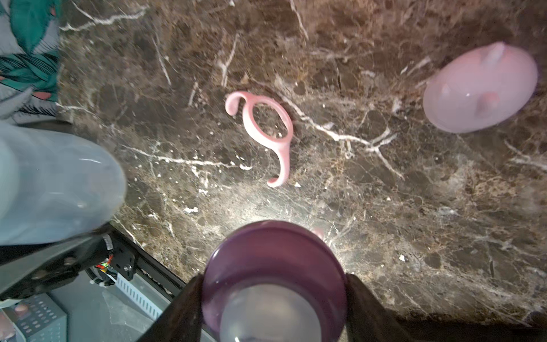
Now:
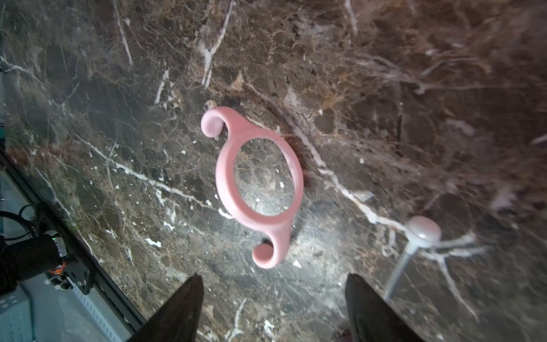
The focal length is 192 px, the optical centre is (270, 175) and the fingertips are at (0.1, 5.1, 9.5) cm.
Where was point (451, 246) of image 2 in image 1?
[380, 139]
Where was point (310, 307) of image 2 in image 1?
[310, 212]
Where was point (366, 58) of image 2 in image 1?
[315, 50]
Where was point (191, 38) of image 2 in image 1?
[212, 59]
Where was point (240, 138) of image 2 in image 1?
[253, 100]
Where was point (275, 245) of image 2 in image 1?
[281, 161]
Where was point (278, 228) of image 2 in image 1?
[282, 147]
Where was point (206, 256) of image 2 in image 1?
[234, 204]
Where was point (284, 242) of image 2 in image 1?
[287, 160]
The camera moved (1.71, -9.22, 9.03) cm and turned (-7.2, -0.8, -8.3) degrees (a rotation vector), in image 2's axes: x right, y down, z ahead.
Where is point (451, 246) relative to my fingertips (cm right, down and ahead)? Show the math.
Same point in image 1: (380, 139)
Lens distortion: small, but non-square pixels can throw off triangulation
Depth by eye ≈ 12.8 cm
Right of the camera ≈ 12.1 cm
Down from the camera ≈ 4.4 cm
From the fingertips = (right, down, depth) − fingertips = (12.1, 4.4, 12.8) − (0.1, 5.1, 9.5) = (12.0, -0.7, 3.3) cm
Between the fingers? no
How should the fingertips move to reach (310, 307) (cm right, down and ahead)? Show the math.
Same point in image 1: (310, 212)
Lens distortion: small
Without the rotation = (310, 212) rotated by (7.2, 0.8, 8.3) degrees = (308, 193)
Shift in y = 193 − 307 = -114 px
Pixels from centre = 193 − 175 = 18 px
Depth = (focal length × move down − pixels from centre × move ahead) ÷ shift = (192 × (-9.22) − 18 × 9.03) ÷ (-114) = (-1770.24 − 162.54) ÷ (-114) = -1932.78 ÷ (-114) = 17.0 cm
Right of the camera ≈ 3.5 cm
Down from the camera ≈ 10.9 cm
From the fingertips = (right, down, depth) − fingertips = (3.5, 10.9, 17.0) − (0.1, 5.1, 9.5) = (3.4, 5.8, 7.5) cm
Between the fingers? no
